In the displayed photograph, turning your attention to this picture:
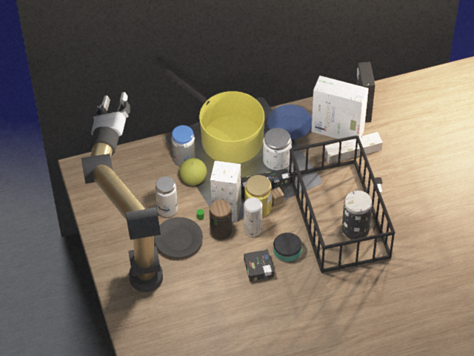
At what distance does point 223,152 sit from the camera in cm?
434.1

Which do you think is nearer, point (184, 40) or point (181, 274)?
point (181, 274)

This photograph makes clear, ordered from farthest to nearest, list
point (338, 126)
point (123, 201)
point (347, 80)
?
1. point (347, 80)
2. point (338, 126)
3. point (123, 201)

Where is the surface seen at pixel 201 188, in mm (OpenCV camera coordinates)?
(-108, 33, 4328)

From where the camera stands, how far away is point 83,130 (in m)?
4.81

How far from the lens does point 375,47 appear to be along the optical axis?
4945mm

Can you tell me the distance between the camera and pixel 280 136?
14.119 feet

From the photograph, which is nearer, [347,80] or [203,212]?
[203,212]

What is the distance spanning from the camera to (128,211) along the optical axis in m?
3.75

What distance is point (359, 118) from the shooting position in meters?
4.33

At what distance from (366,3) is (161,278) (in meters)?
1.26

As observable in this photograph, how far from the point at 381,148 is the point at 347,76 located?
675 mm

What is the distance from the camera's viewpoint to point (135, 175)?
14.313 ft

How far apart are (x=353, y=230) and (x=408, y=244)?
0.573ft

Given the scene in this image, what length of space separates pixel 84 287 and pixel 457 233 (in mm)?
1519

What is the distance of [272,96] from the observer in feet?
16.33

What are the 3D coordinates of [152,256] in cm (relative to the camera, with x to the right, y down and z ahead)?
(-23.8, 22.1, 396.2)
